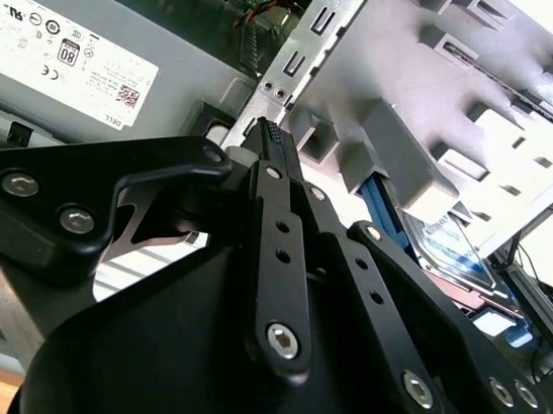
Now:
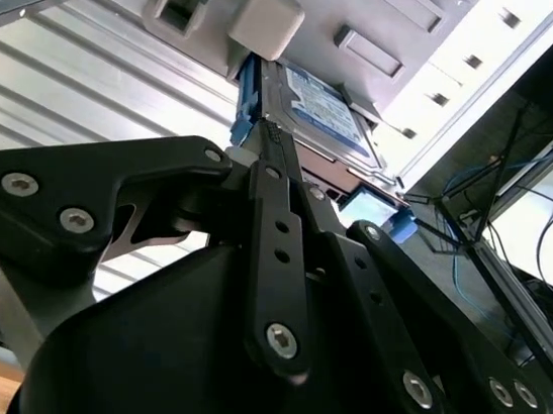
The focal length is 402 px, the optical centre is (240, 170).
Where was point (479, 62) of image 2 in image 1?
[550, 163]
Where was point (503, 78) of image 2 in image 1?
out of view
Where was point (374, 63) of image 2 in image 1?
[466, 171]
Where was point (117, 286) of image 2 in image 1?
hidden
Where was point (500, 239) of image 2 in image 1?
[528, 259]
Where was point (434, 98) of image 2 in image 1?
[510, 191]
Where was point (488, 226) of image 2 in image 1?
[516, 247]
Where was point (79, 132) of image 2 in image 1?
hidden
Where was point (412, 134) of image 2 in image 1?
[488, 218]
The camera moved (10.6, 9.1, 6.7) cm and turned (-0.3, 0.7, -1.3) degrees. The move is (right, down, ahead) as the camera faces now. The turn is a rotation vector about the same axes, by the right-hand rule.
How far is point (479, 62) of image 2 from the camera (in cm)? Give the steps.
Match in image 1: (550, 163)
Lens distortion: too large to triangulate
Estimated depth ≈ 33.7 cm
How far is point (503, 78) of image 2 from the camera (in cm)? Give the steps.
Match in image 1: out of view, so can't triangulate
Estimated depth ≈ 34.2 cm
